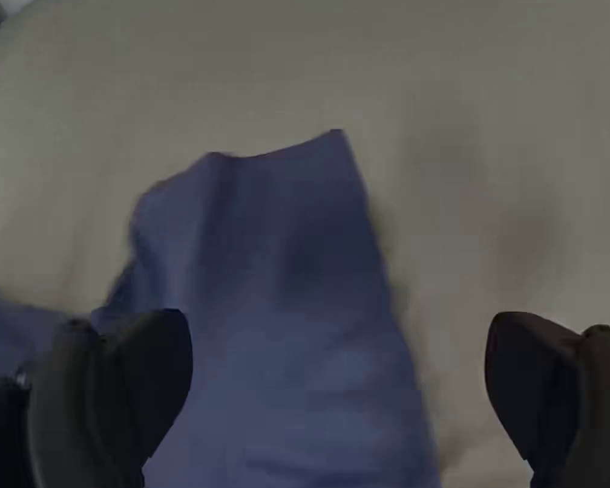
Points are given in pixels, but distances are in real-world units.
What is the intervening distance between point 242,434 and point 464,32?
0.316m

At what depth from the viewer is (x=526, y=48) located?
195mm

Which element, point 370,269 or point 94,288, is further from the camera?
point 94,288

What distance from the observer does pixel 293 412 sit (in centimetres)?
16.9

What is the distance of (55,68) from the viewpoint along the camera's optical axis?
0.391m

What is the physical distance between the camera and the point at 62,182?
0.281m

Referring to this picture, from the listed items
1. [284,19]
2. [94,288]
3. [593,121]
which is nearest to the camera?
[593,121]

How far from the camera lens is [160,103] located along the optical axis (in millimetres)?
277

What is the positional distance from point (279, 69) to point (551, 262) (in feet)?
0.781

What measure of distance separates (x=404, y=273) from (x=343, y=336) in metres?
0.045

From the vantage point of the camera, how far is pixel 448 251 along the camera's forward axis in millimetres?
174

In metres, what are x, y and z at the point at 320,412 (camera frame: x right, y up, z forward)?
(0.006, -0.087, 0.166)

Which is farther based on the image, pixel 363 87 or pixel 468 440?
pixel 363 87

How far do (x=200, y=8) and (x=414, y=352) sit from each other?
41.0 cm

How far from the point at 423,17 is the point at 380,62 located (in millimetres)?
69

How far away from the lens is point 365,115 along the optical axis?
21.4cm

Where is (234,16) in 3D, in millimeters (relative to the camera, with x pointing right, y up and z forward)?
(-81, 232, 301)

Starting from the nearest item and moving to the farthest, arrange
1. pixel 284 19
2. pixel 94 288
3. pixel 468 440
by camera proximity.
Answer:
pixel 468 440, pixel 94 288, pixel 284 19

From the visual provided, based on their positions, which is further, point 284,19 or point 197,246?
point 284,19

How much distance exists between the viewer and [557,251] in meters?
0.154

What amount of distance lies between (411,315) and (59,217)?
0.295 metres

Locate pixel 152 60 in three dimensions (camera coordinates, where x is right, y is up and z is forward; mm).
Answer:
(-170, 185, 310)

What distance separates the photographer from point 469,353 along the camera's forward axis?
0.511ft
